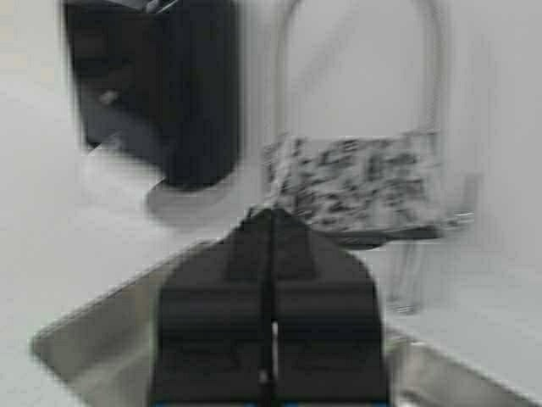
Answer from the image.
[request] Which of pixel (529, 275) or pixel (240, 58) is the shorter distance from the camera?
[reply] pixel (529, 275)
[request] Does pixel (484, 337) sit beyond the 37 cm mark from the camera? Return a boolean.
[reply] true
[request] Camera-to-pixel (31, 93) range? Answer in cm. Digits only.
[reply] 138.0
